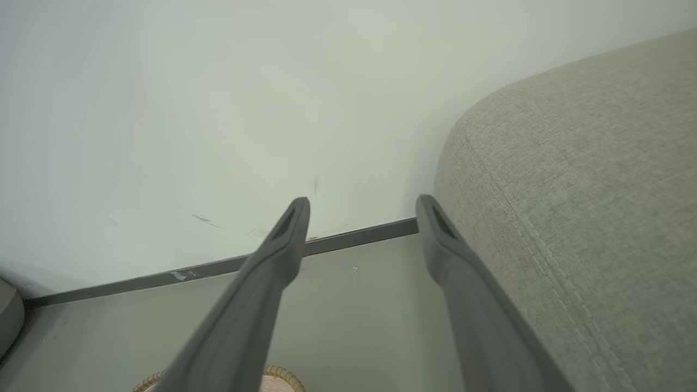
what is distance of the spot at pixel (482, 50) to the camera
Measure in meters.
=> about 0.347 m
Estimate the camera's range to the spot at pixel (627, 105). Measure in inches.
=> about 6.4 in
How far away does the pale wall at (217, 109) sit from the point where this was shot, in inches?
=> about 15.9 in
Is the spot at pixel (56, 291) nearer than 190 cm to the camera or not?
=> yes
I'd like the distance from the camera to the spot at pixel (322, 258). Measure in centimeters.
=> about 62.8 cm
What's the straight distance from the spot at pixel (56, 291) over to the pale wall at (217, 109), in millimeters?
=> about 934 mm
